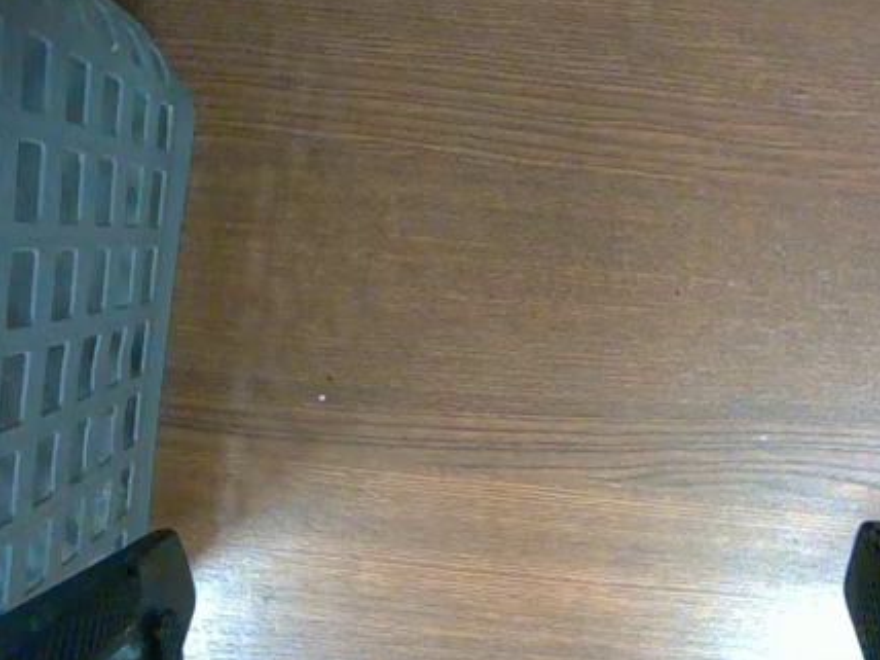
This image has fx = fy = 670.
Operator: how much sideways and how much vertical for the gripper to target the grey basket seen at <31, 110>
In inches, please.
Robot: The offset is 6.6 in left and 1.6 in up.
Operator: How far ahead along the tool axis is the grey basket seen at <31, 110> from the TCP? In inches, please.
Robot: 6.4 in along the approach axis.
